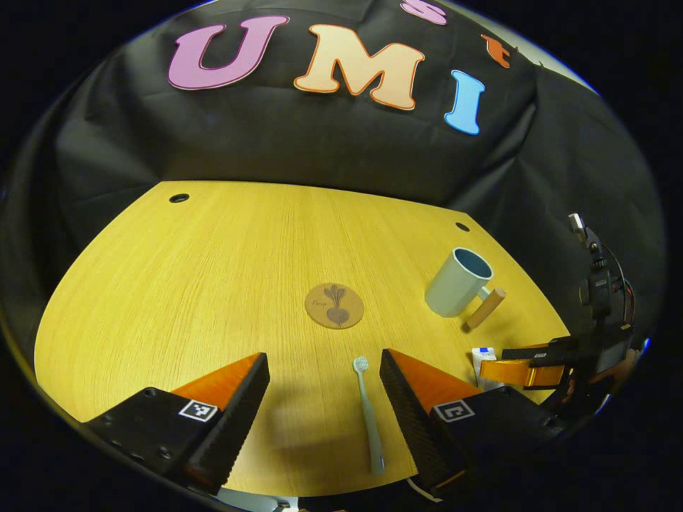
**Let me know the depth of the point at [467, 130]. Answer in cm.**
It's roughly 57.9 cm from the lens.

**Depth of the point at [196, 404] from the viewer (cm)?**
Approximately 5.9 cm.

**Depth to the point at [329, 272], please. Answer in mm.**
Somewhere near 365 mm.

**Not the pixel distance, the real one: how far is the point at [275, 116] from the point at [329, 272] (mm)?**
Roughly 483 mm.

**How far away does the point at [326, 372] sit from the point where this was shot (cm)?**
Close to 21.7 cm.

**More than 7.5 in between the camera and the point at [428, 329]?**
yes

